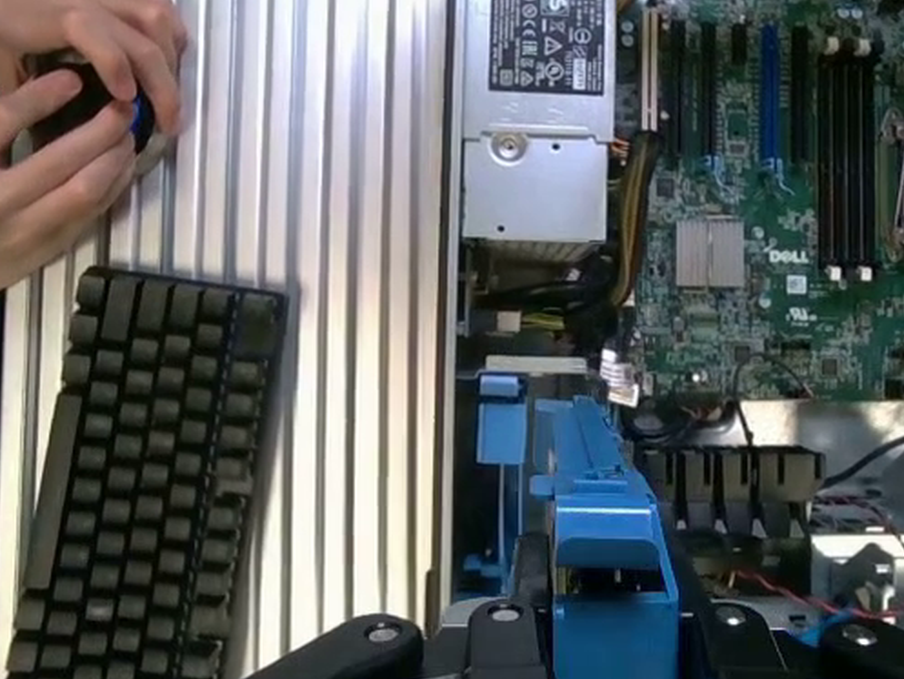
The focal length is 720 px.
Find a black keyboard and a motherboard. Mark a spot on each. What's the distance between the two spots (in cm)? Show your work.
Black keyboard: at (170, 364), depth ≈ 42.2 cm
Motherboard: at (857, 199), depth ≈ 46.2 cm
Gap across the image ≈ 43.7 cm
Depth gap = 46.2 - 42.2 = 4.0 cm
Straight-line distance = sqrt(gap across the image^2 + depth gap^2) = sqrt(43.7^2 + 4.0^2) = 43.9 cm
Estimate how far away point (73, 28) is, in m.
0.387
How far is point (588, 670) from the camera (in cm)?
10.3
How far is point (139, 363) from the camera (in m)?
0.423
